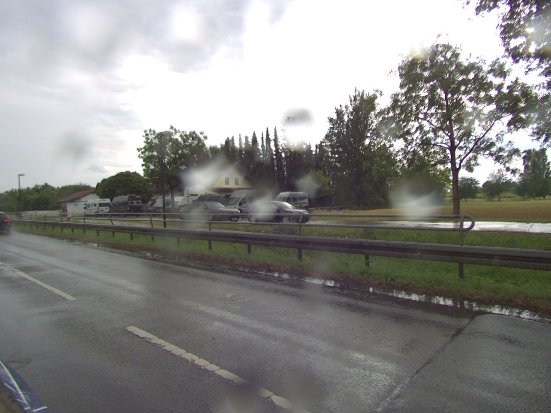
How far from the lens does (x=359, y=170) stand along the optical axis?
118 feet

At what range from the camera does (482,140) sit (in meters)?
19.7

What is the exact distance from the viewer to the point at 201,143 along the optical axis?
4410cm

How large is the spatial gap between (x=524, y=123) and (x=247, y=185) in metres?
48.4

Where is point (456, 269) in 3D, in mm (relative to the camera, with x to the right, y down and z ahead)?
(3945, 1336, 7451)

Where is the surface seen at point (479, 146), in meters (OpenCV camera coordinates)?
(11.78, -3.37, 19.73)

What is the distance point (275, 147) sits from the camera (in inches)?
2582

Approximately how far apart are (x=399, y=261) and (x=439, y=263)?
91cm

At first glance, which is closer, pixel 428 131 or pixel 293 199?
pixel 428 131

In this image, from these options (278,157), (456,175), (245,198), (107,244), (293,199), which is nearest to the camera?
(107,244)

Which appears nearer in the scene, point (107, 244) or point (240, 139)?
point (107, 244)

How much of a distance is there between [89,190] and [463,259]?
277ft

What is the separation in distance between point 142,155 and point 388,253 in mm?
35119

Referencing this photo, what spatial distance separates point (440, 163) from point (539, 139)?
5716mm

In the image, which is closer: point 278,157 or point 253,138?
point 278,157

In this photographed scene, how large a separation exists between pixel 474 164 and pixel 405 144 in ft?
17.1

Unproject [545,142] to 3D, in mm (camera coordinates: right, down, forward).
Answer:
(16282, -3725, 20390)

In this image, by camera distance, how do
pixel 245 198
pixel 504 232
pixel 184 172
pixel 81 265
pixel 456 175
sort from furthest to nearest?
pixel 184 172 → pixel 245 198 → pixel 456 175 → pixel 504 232 → pixel 81 265

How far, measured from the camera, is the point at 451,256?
6244 millimetres

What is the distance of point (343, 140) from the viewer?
117 ft

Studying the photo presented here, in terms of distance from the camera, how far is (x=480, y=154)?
2009 centimetres

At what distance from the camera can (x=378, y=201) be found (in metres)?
38.8

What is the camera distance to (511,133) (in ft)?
61.9
